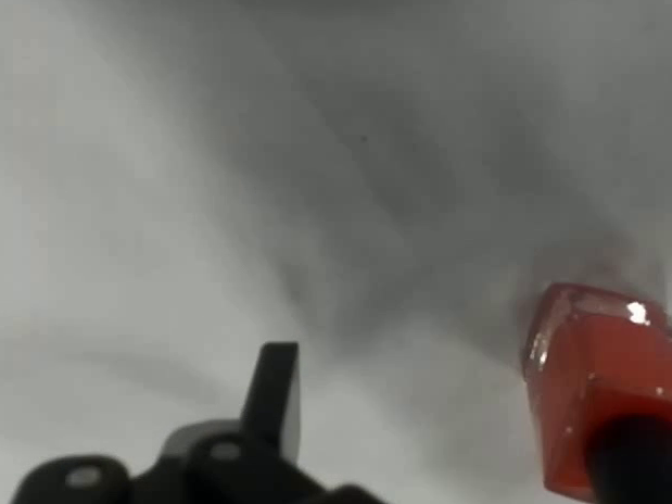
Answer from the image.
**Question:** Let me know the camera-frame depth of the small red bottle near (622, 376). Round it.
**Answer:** 14 cm

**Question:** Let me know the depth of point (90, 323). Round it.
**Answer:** 20 cm

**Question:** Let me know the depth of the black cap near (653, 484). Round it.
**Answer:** 13 cm

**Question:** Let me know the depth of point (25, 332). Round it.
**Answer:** 20 cm

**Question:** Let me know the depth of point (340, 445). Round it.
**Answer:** 20 cm

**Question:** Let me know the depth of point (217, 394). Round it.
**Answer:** 20 cm

